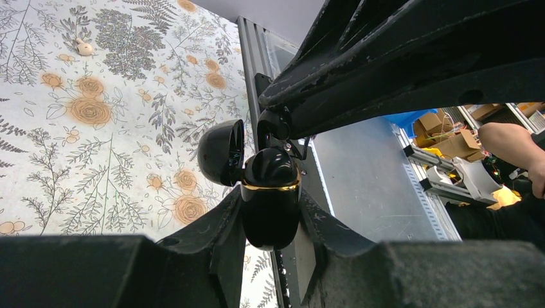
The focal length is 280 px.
Operator: Between point (272, 224) and point (225, 258), how far is it (m)? Leave out the unit.
Robot: 0.024
Operator: For this image, is the camera closer to point (414, 29) or not, when compared with point (308, 39)? (Y/N)
Robot: Y
Operator: dist point (308, 39) to point (447, 86) (m)? Leave out the unit.
Robot: 0.062
Operator: Is point (447, 86) in front of point (148, 84), as seen from the camera? (Y/N)
Robot: Y
Operator: Can you tell how far point (272, 224) is from the camera (m)? Leave out the unit.
Robot: 0.096
Operator: How far from the camera would you say point (225, 258) is (m)? Leave out the unit.
Robot: 0.076
Operator: Compute the depth of point (4, 154) in camera coordinates. Report lengths in m. Leave out the unit.
Robot: 0.262
